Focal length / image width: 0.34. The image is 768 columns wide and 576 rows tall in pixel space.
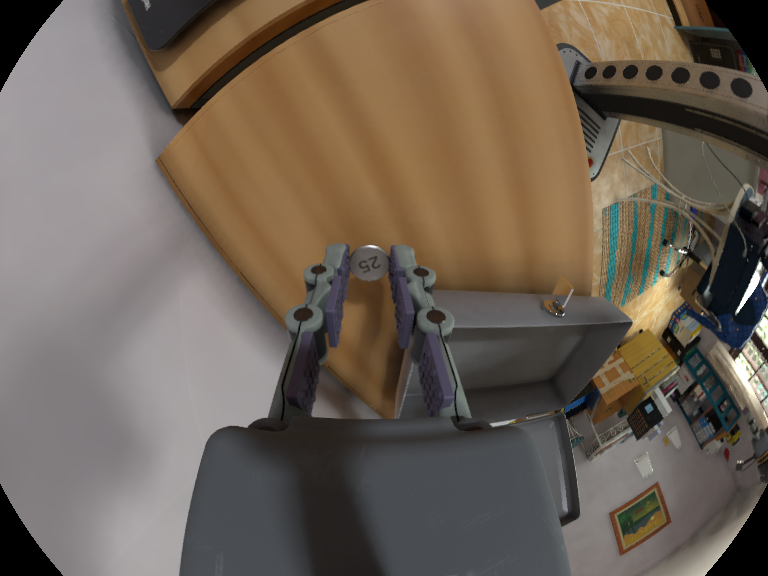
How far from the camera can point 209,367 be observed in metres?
0.14

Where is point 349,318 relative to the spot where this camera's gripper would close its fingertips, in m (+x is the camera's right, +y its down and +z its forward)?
(-0.023, 0.033, 0.090)

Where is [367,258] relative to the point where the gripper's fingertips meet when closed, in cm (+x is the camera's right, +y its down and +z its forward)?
(-0.2, -1.2, 1.2)

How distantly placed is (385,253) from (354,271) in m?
0.02

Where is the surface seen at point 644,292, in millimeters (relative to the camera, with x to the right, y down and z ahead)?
(2215, 38, 1413)

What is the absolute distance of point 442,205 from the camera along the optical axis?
173mm

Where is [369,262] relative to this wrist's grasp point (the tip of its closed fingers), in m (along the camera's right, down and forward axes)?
(-0.001, -0.009, 0.013)

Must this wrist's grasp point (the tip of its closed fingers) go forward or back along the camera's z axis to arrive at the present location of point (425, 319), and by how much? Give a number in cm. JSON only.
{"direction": "back", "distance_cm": 4.3}

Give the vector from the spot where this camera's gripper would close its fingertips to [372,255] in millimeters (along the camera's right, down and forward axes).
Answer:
(1, -13, 11)

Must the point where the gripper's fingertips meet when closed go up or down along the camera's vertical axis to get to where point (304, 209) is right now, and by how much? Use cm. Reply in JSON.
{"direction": "up", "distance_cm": 4.9}

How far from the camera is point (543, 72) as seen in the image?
0.367ft

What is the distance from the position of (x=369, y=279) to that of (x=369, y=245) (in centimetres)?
2.3

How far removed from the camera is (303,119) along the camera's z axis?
135 millimetres

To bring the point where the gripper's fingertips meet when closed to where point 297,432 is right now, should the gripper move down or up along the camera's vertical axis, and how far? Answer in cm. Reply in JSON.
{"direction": "down", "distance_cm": 3.7}

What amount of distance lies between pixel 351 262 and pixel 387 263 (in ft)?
0.07

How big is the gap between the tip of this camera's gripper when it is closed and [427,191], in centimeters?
7.6

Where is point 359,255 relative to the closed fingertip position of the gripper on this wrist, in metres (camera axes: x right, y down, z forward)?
(-0.006, -0.013, 0.010)

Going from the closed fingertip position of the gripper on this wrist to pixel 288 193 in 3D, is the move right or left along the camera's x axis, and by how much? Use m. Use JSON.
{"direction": "left", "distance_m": 0.058}

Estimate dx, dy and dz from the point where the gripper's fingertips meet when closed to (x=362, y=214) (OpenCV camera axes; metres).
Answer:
(-0.007, -0.045, 0.035)

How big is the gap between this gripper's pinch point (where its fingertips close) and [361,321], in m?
0.10
